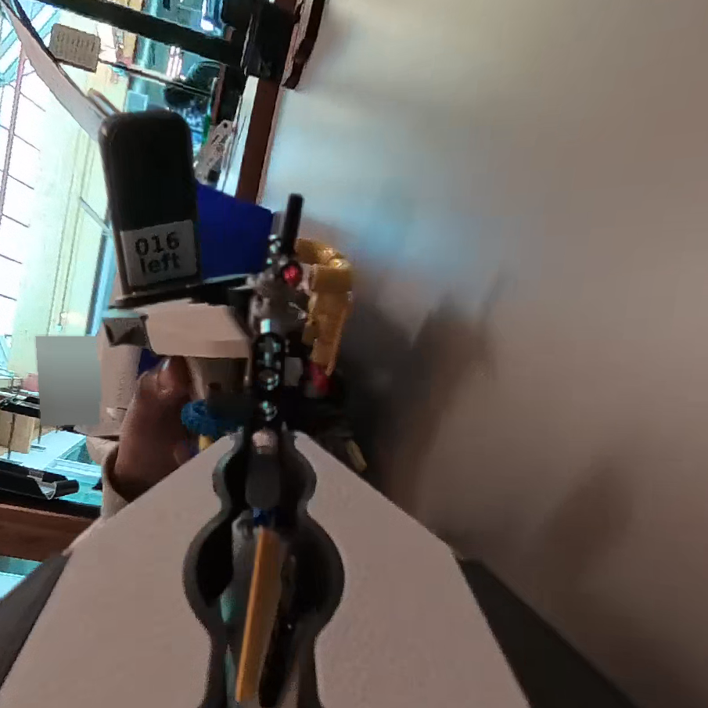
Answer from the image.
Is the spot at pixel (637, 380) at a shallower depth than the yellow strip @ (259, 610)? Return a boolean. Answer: true
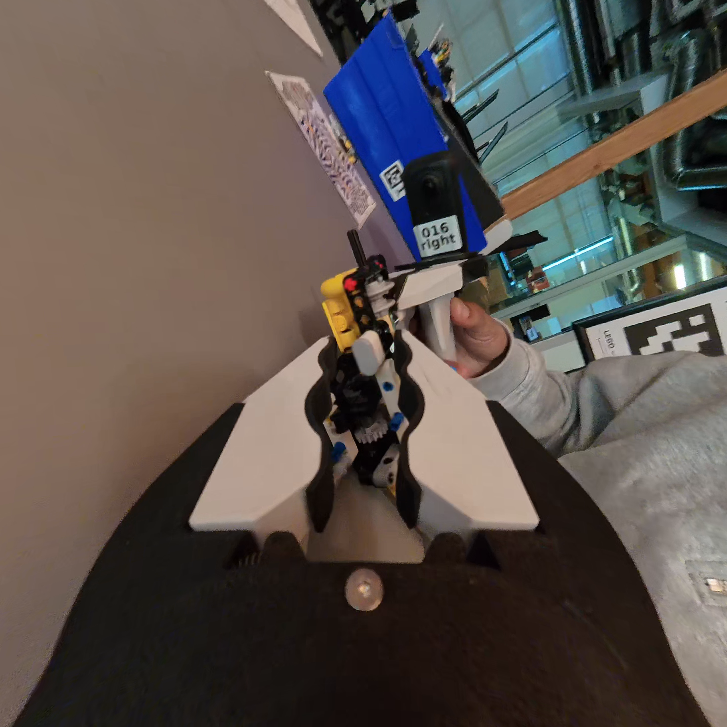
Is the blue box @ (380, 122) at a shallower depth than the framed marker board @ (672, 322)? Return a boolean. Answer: true
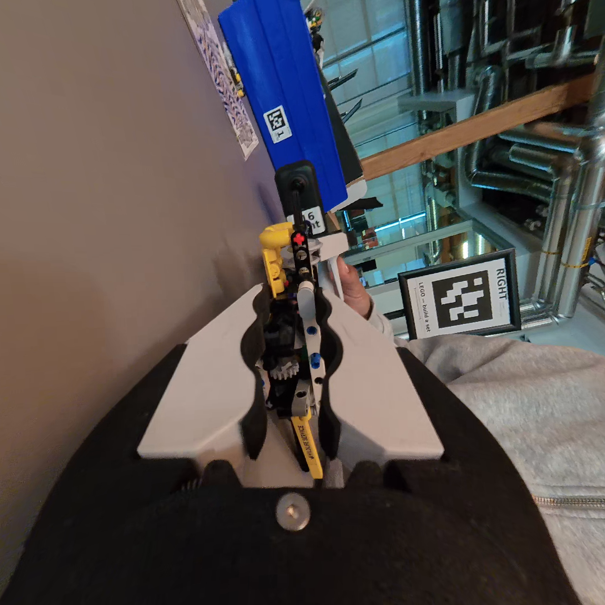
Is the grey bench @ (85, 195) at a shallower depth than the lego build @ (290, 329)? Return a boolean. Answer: true
